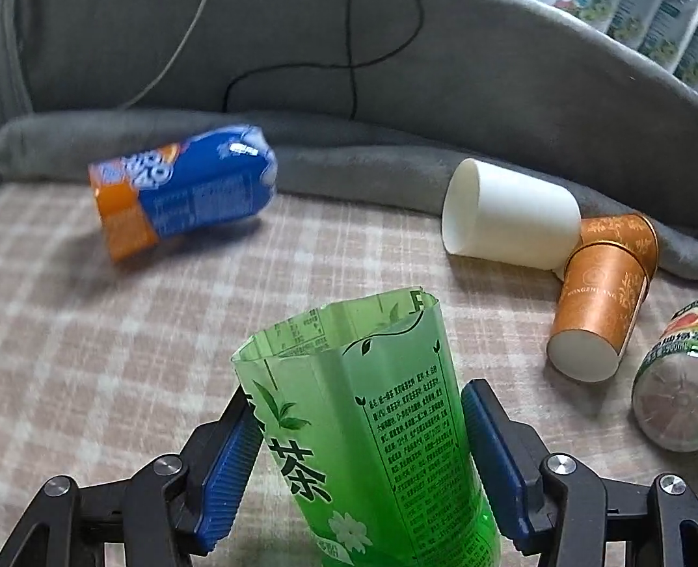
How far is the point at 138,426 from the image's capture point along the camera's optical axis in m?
0.173

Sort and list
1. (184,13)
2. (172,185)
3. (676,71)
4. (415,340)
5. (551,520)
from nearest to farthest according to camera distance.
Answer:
(551,520) → (415,340) → (172,185) → (184,13) → (676,71)

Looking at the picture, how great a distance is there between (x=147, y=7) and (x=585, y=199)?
0.421 metres

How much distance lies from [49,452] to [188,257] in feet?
0.506

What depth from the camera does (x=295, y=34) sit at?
0.870ft

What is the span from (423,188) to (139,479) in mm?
293

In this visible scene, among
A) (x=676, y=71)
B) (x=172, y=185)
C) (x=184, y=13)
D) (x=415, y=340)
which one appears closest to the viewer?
(x=415, y=340)

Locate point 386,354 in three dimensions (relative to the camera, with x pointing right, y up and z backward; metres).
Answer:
(0.008, -0.015, -0.086)

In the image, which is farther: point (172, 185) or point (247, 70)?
point (247, 70)

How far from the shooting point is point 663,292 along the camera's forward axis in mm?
334

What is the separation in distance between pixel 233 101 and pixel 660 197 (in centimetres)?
46.3

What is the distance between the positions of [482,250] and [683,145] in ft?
0.957

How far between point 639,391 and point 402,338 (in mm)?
227

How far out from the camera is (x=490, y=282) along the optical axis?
29.4cm

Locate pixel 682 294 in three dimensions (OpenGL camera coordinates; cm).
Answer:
(37.5, -1.3, -33.7)

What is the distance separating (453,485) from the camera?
0.319ft

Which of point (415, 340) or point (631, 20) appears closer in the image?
point (415, 340)

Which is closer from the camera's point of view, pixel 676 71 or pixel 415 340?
pixel 415 340

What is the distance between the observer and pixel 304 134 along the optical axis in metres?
0.307

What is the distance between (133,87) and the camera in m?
0.290

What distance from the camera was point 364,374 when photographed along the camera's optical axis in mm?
84

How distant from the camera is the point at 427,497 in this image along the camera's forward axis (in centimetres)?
9.3

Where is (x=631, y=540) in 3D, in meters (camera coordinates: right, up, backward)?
(0.061, -0.057, -0.058)
